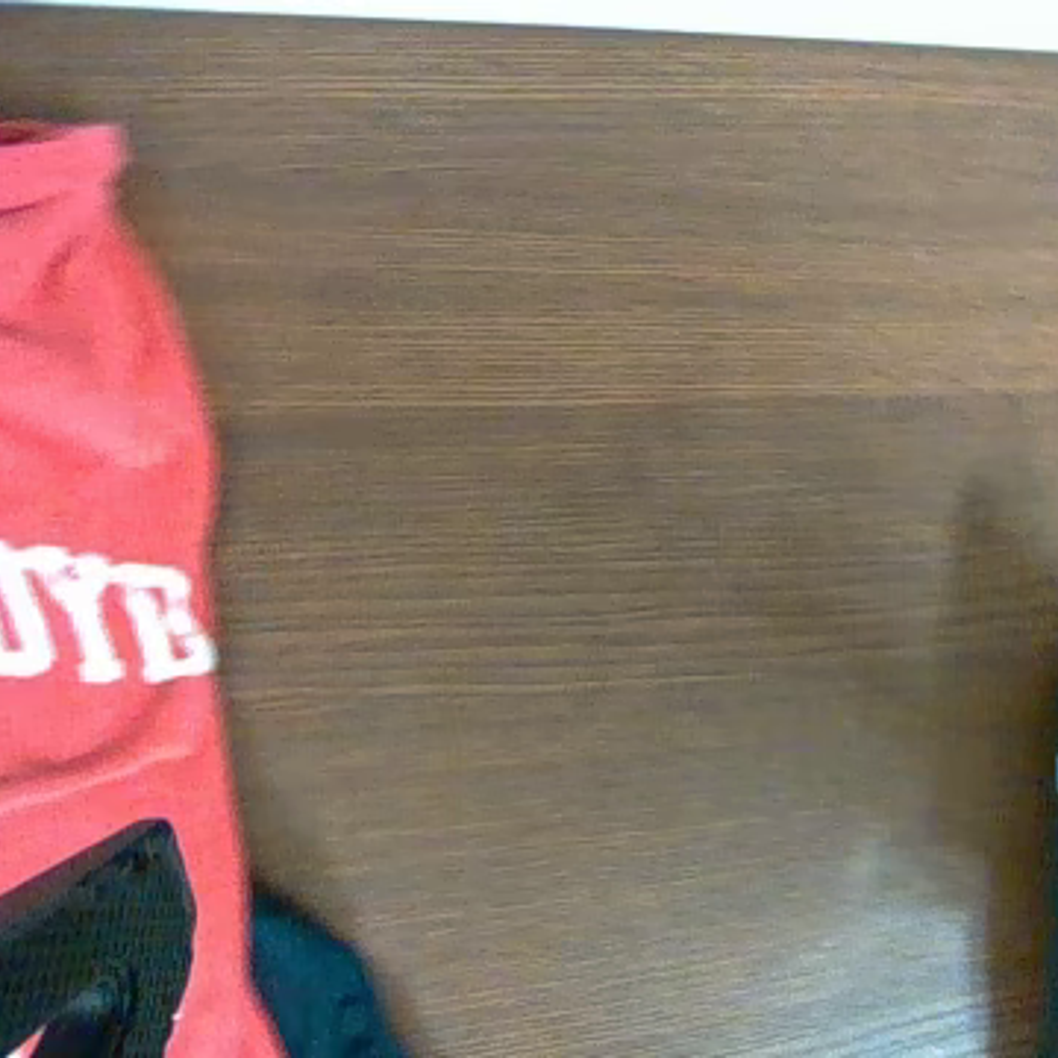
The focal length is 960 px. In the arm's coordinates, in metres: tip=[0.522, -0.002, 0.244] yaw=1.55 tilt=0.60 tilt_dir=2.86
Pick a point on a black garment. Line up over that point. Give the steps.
Black garment: pixel (307, 968)
Spot straight below the gripper: (528, 707)
Offset right in the image ≈ -0.070 m
Offset up in the image ≈ -0.082 m
Image right, in the arm's axes = (cos(yaw), sin(yaw)) = (cos(1.55), sin(1.55)) = (0.021, 1.000)
Image up, in the arm's axes = (-sin(yaw), cos(yaw)) = (-1.000, 0.021)
Move = offset right × image right + offset up × image up = -0.070 × (0.021, 1.000) + (-0.082) × (-1.000, 0.021) = (0.081, -0.072) m
Target = tip + move = (0.522, -0.002) + (0.081, -0.072) = (0.603, -0.074) m
Distance to move = √(0.081² + (-0.072)²) = 0.108 m
Lined up before moving (within 0.02 m)? 0.108 ≥ 0.02, so no
